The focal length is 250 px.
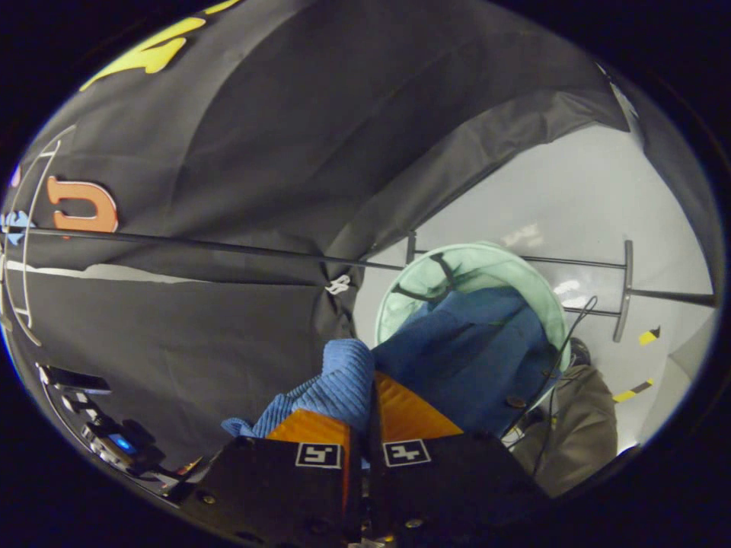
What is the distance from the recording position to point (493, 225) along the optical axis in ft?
1.753

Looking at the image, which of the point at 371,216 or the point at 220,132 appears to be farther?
the point at 371,216

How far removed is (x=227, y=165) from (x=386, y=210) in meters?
0.452

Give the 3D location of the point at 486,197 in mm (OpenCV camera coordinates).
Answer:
(310, -223, 548)

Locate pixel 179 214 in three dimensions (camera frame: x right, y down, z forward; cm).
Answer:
(-44.3, -16.7, 44.8)

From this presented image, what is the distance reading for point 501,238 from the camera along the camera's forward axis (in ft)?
1.699

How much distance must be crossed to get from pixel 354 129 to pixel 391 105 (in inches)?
4.35

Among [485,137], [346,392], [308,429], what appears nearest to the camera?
[308,429]

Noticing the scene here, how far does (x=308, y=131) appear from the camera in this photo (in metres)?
0.442

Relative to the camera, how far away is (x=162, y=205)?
406 mm

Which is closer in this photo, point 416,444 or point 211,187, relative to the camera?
point 416,444

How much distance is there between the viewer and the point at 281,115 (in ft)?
1.239

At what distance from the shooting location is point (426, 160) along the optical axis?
54.8 cm

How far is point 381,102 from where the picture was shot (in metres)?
0.407

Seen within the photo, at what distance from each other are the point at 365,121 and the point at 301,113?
0.148m

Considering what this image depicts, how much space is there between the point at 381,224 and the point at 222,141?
0.502 metres

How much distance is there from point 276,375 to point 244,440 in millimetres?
937

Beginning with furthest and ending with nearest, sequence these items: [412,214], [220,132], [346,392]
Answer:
1. [412,214]
2. [220,132]
3. [346,392]

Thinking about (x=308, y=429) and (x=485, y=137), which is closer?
(x=308, y=429)

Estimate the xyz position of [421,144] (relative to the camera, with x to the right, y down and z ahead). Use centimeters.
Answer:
(14.6, -37.6, 53.5)

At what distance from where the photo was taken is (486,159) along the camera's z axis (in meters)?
0.489

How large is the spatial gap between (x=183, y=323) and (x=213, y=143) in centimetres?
56.9

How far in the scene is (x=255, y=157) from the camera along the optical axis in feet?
1.492
